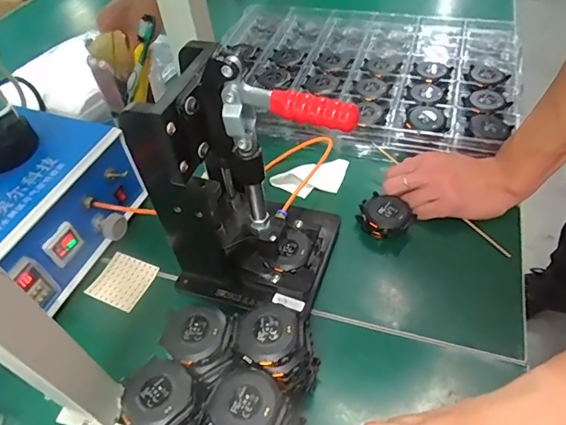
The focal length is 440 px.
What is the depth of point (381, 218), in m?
0.463
